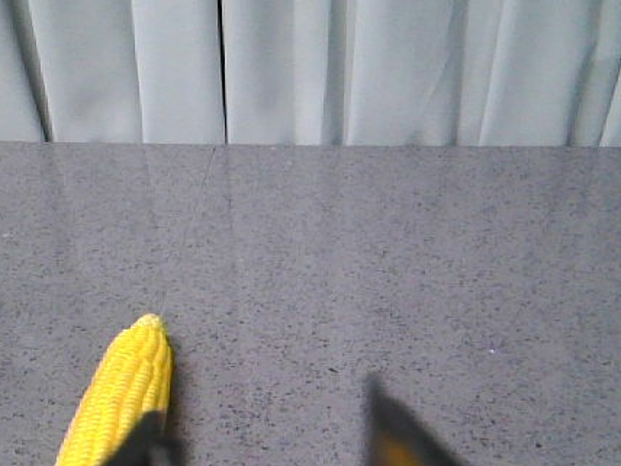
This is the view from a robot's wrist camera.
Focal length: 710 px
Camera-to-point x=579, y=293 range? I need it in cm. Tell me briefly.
The distance from the camera to point x=579, y=293 is 54.0cm.
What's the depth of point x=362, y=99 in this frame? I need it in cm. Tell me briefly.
Measured from the camera, point x=362, y=99 is 74.1cm away.
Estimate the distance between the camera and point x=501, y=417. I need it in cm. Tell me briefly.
The distance between the lens and point x=501, y=417 is 42.9cm.
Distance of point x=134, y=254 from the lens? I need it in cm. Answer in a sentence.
The distance between the camera and point x=134, y=254 comes out to 57.2cm.
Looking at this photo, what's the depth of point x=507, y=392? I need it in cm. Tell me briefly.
Measured from the camera, point x=507, y=392 is 44.8cm away.
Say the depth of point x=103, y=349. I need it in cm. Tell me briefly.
Point x=103, y=349 sits 47.1cm from the camera.
